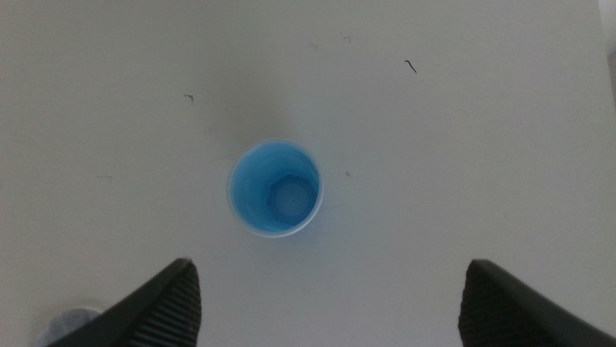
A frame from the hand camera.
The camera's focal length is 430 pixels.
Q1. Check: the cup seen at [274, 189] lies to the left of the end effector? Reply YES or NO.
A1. YES.

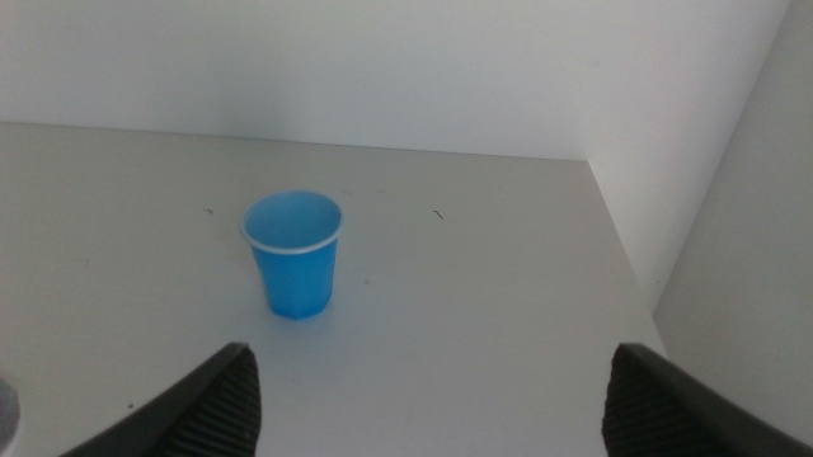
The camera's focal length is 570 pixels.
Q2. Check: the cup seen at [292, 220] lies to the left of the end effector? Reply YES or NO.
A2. YES.

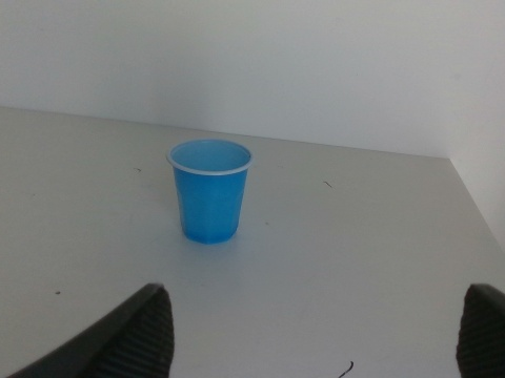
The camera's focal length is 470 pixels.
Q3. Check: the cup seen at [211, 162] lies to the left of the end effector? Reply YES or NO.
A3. YES.

